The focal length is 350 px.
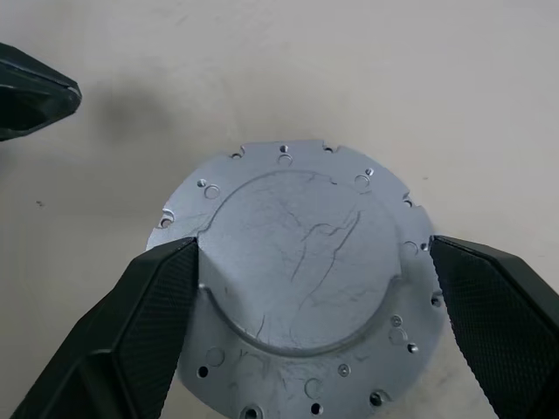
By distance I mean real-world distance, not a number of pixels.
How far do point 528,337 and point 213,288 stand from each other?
0.070m

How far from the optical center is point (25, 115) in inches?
4.17

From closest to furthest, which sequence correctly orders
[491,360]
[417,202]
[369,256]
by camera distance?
[491,360] → [369,256] → [417,202]

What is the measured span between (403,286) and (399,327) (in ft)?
0.036

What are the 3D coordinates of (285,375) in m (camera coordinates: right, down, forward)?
(0.002, 0.041, 0.084)

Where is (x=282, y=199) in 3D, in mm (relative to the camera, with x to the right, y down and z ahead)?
(2, -3, 105)

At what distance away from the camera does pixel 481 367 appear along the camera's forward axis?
7.5 cm

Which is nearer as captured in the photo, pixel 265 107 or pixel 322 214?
pixel 322 214

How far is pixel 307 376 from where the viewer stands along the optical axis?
8.4 centimetres

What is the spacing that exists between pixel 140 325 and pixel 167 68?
6.85 inches

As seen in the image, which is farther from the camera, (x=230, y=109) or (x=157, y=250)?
(x=230, y=109)

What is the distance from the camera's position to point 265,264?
0.314ft

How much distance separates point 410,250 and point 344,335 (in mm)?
32

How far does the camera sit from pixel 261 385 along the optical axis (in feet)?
0.274

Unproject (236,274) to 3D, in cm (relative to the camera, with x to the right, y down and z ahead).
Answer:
(-1.1, 1.8, 9.5)

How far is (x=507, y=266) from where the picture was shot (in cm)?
7.2

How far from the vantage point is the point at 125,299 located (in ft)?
0.209

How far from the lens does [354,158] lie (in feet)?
0.375

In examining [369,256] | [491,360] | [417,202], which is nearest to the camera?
[491,360]

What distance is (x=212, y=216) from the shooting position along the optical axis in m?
0.103

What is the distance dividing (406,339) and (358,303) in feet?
0.052
